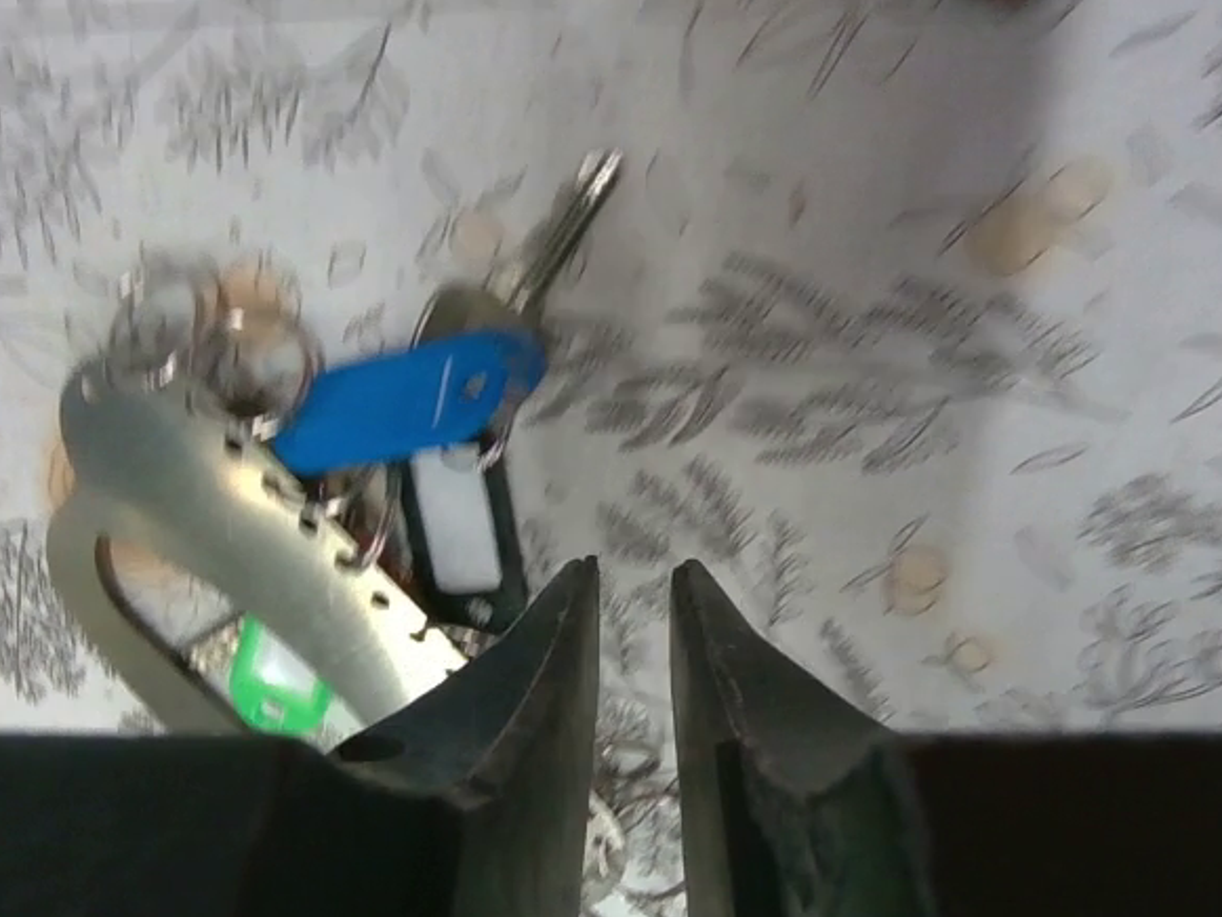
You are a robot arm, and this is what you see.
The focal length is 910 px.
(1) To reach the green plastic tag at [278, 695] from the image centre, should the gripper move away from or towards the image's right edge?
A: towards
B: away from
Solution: B
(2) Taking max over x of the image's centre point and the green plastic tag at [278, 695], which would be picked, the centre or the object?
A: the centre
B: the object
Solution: A
